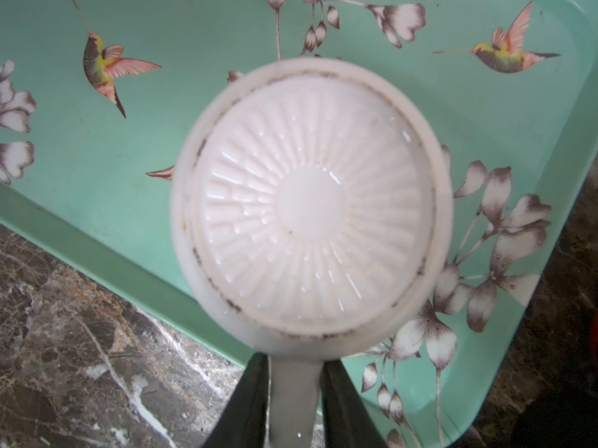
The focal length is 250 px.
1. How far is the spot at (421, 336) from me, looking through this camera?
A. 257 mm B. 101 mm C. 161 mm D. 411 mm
C.
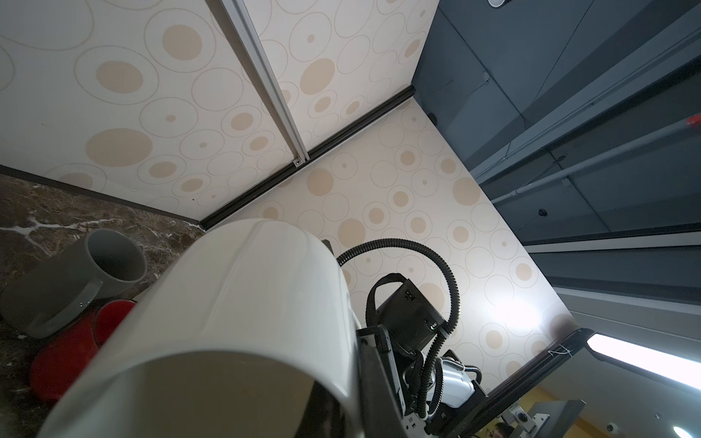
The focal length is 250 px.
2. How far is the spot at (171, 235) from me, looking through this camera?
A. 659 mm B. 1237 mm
A.
